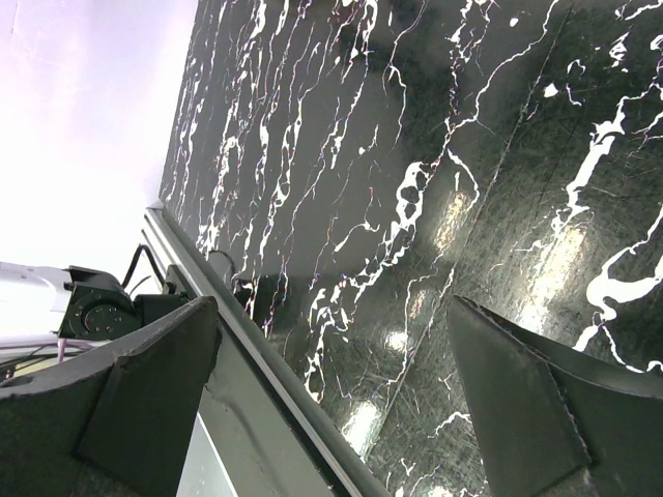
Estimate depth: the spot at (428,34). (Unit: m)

About 0.261 m.

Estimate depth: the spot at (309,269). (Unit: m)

About 0.345 m.

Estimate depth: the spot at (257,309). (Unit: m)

About 0.409 m.

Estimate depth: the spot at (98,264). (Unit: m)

About 0.745 m.

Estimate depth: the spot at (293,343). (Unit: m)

About 0.356 m.

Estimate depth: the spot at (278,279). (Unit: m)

About 0.383 m.

